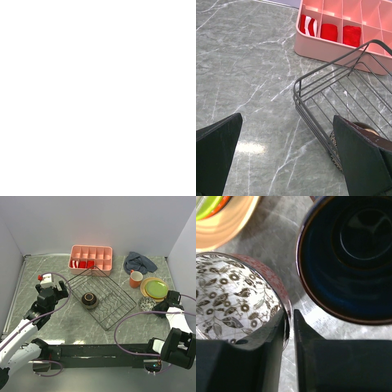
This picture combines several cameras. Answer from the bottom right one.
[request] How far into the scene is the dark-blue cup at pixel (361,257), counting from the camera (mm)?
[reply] ~128mm.
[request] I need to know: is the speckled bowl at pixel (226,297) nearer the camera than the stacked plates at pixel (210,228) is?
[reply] No.
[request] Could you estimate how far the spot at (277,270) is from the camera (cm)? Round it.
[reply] ~18cm.
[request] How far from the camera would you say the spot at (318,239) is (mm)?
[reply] ~89mm.
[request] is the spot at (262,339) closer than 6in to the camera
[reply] Yes.
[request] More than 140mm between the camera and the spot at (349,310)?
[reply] No.
